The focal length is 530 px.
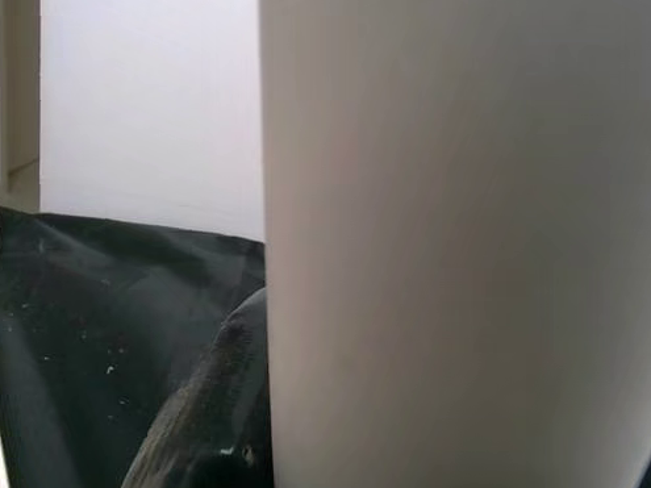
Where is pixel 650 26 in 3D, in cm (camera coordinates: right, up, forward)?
(2.7, 1.8, 4.2)

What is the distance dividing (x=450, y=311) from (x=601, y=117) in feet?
0.07

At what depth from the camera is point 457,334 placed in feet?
0.18

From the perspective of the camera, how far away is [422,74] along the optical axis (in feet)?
0.15

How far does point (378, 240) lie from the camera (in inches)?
2.07

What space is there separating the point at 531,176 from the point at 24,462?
320 mm

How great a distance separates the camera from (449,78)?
46 millimetres

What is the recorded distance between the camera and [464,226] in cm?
5.0

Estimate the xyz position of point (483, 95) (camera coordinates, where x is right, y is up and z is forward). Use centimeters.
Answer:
(1.4, 1.3, 4.5)

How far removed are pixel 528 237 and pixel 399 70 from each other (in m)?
0.02

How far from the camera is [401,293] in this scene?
53 millimetres

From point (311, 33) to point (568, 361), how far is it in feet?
0.14

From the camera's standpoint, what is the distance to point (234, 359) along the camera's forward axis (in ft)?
0.21

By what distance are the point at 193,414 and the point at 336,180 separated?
0.100 ft

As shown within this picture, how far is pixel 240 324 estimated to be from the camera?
72 millimetres

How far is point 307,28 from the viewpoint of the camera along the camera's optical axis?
0.166ft

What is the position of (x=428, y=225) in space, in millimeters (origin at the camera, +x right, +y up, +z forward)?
(10, 2, 50)
